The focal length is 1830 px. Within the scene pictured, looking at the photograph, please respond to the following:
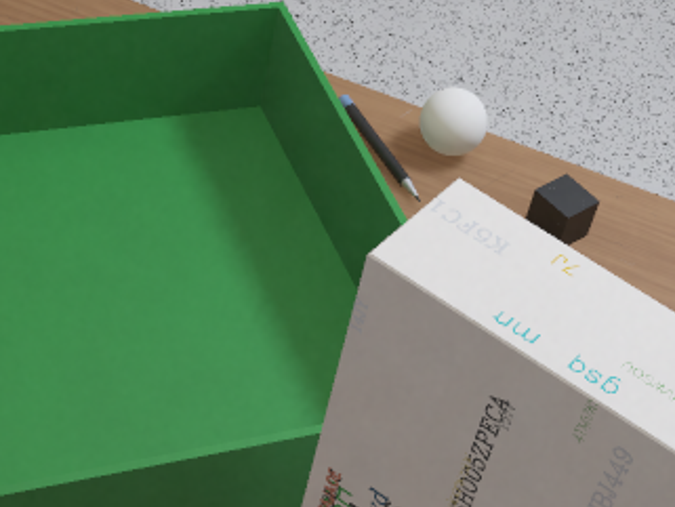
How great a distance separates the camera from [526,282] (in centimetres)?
58.6

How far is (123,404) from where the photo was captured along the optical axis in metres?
0.90

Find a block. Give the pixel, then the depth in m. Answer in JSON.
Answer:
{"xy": [562, 209], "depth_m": 1.031}

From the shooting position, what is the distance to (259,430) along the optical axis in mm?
907

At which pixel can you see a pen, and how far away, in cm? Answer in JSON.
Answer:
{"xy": [379, 146], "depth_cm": 107.2}

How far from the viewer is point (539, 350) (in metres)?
0.56
